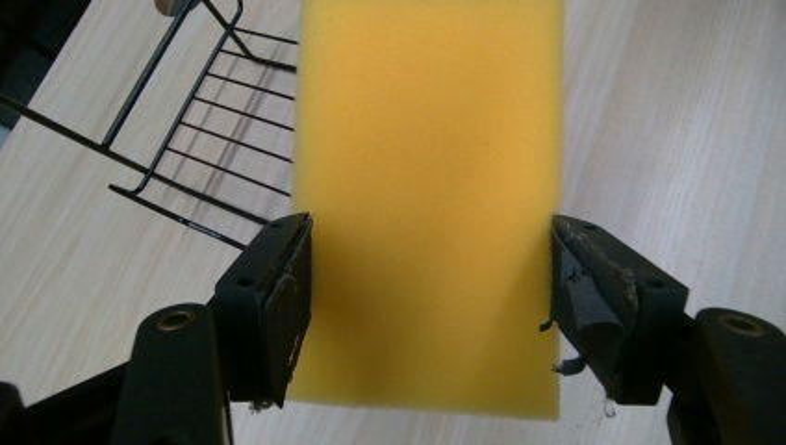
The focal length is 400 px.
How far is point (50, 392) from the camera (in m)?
0.25
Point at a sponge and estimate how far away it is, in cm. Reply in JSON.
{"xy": [427, 186], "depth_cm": 9.7}
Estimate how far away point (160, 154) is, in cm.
23.9
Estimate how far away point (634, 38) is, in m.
0.24
